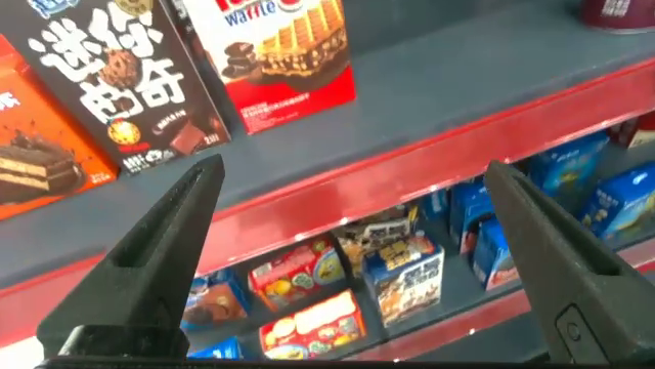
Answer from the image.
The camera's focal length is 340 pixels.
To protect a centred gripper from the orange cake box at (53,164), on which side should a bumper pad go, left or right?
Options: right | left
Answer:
left
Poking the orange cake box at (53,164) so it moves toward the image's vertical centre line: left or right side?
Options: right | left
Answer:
left
